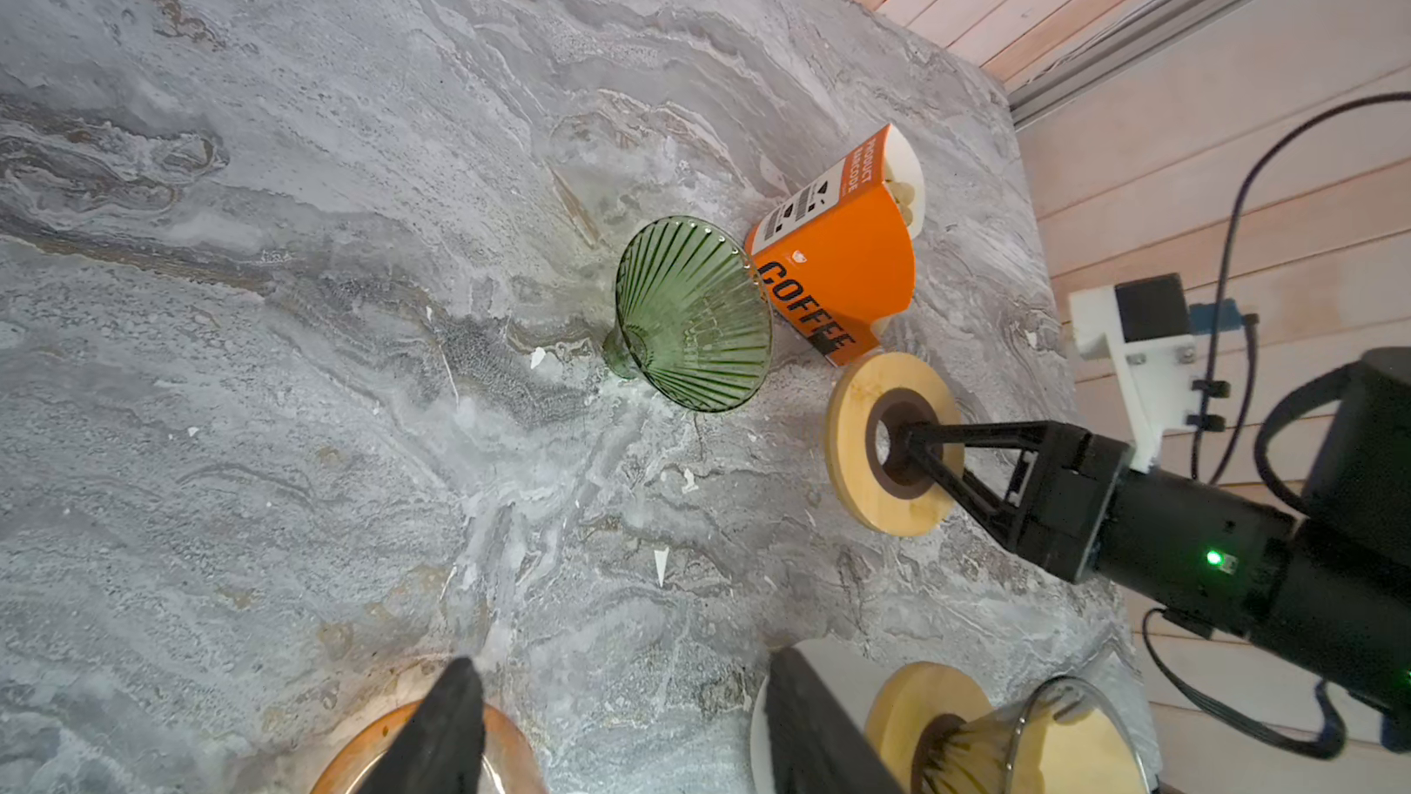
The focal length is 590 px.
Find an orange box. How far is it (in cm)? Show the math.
Pixel: (829, 249)
Edge pixels: (810, 183), (904, 309)
Size in pixels = sqrt((904 - 810)^2 + (309 - 183)^2) = 157 px
Physical size: about 9.8 cm
Depth = focal length * physical size / size in pixels = 590 * 9.8 / 157 = 36.8 cm
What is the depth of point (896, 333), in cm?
50.0
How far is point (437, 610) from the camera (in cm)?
27.7
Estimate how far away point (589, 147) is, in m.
0.38
